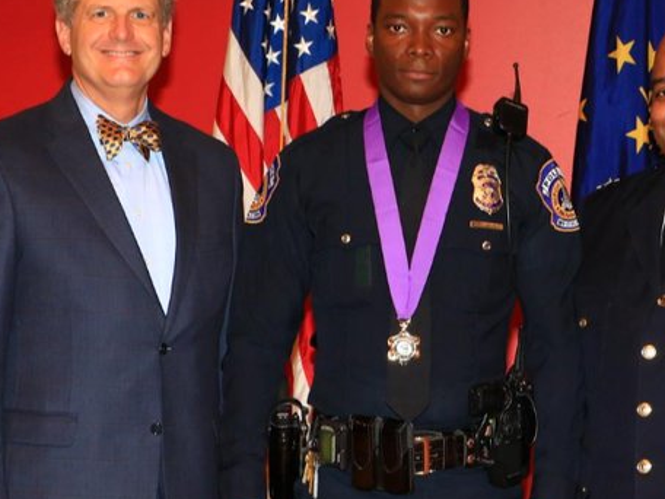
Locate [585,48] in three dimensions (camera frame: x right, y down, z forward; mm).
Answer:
(884, -702, 4222)

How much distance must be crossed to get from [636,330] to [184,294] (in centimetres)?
100

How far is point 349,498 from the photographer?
281 cm

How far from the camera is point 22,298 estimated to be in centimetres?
259

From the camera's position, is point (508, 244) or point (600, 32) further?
point (600, 32)

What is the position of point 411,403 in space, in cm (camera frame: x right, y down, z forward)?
(18, 35, 279)

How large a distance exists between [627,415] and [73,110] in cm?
139

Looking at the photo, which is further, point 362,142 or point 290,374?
point 290,374

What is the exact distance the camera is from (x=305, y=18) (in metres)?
3.92

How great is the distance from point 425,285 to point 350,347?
23 centimetres

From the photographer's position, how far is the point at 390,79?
115 inches

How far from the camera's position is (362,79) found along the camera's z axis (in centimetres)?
436

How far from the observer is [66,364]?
2560 millimetres

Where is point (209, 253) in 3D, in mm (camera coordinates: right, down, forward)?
(-271, 9, 2717)

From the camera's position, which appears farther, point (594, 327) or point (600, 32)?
point (600, 32)

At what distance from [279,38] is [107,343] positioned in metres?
1.60

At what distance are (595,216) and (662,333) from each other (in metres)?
0.45

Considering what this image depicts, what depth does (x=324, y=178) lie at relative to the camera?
118 inches

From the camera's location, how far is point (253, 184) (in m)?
3.91

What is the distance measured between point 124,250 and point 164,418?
371 millimetres

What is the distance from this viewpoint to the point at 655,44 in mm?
3812
